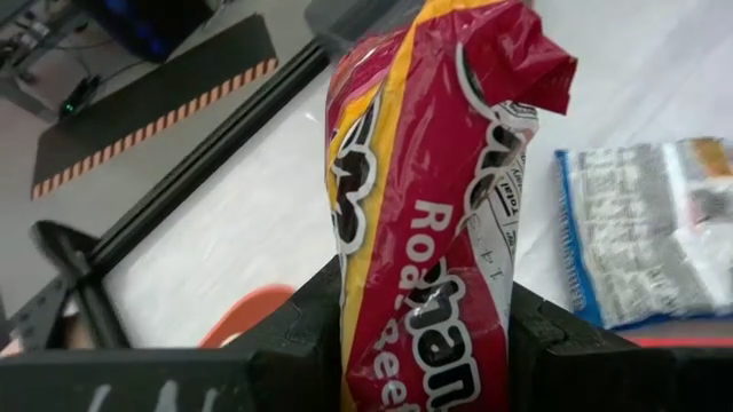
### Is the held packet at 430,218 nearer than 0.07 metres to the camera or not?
yes

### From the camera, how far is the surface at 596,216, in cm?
~23.6 centimetres

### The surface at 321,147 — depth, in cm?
~35.4 centimetres

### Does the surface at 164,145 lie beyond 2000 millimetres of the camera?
no

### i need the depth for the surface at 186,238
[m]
~0.351 metres

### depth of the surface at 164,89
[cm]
~182.6 centimetres

